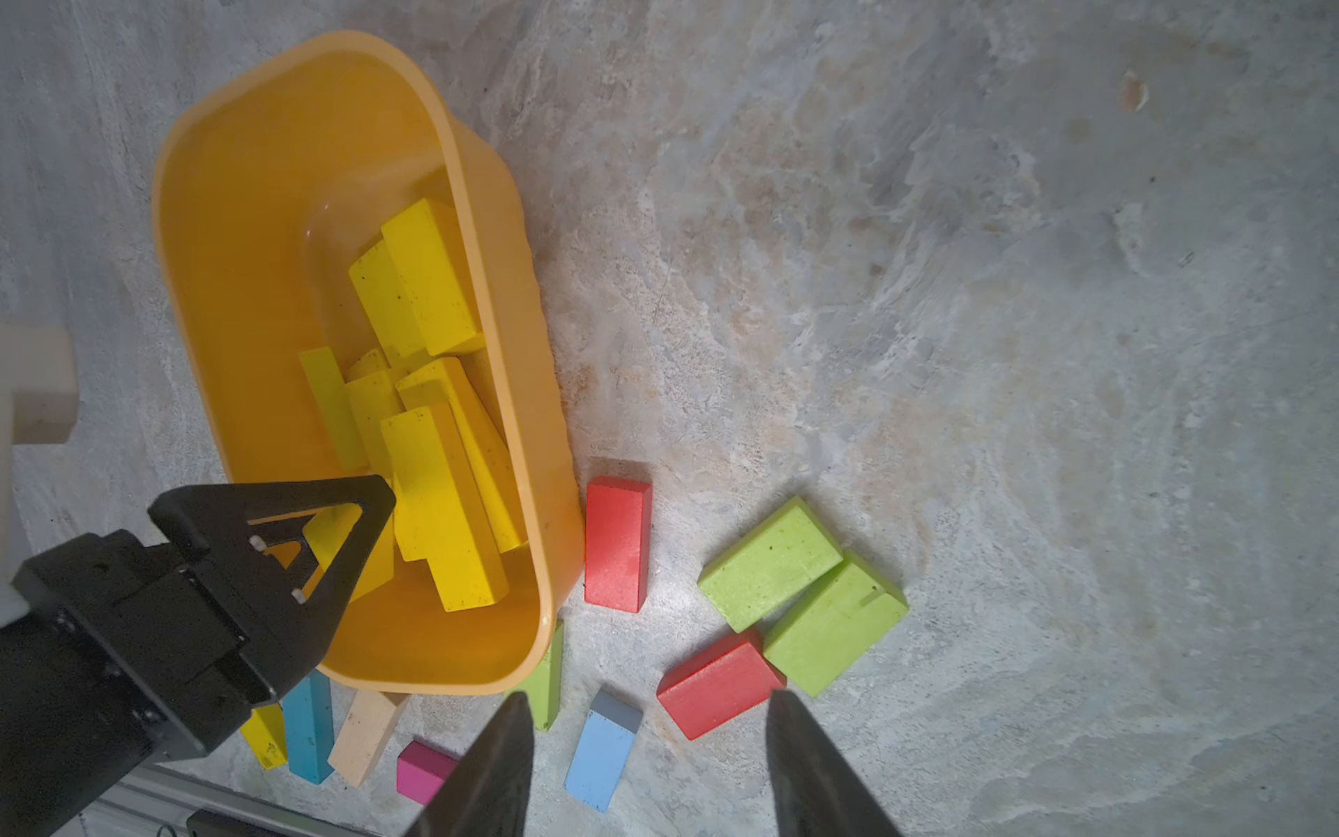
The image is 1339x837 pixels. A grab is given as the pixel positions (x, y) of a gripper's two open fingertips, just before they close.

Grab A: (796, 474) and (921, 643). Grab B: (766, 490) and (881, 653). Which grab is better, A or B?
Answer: B

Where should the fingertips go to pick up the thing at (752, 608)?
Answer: [[688, 566], [866, 658]]

